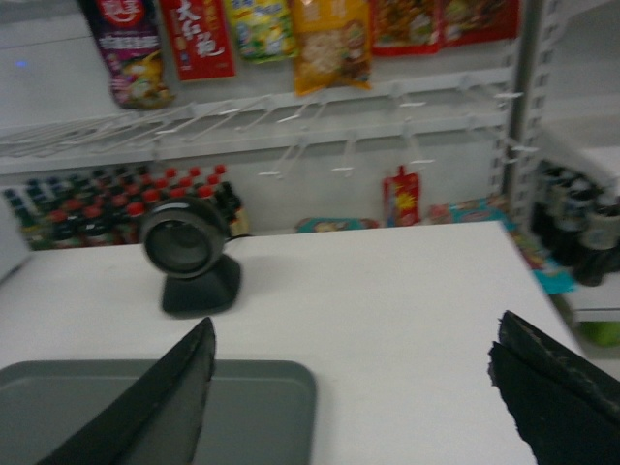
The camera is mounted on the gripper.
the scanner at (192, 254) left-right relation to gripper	left
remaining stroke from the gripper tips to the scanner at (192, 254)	12 in
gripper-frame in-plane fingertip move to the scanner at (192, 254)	left: 6 in, down: 7 in
